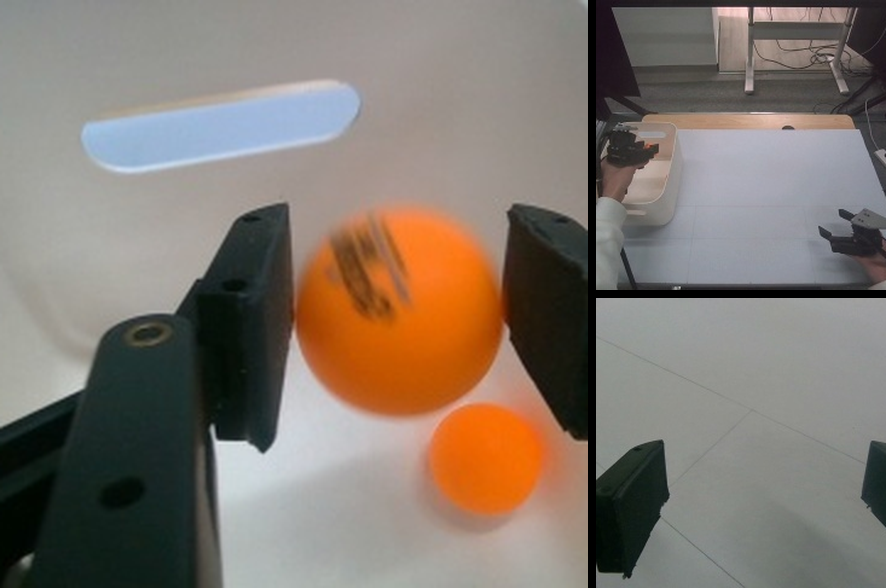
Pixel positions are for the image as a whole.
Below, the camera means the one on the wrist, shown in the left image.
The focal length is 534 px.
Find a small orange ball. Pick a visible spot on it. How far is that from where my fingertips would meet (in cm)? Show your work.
Where the fingertips would meet: pixel (388, 271), depth ~ 10.8 cm
Small orange ball: pixel (486, 456), depth ~ 19.3 cm
Ahead = object depth - fingertip depth = 19.3 - 10.8 = 8.5 cm
Right of the fingertips ~ 4.0 cm
Down from the fingertips ~ 6.4 cm
Total distance = sqrt(ahead**2 + right**2 + down**2) = sqrt(8.5**2 + 4.0**2 + 6.4**2) = 11.4 cm
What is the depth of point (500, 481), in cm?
19.1
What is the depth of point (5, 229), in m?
0.158
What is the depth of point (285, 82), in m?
0.152
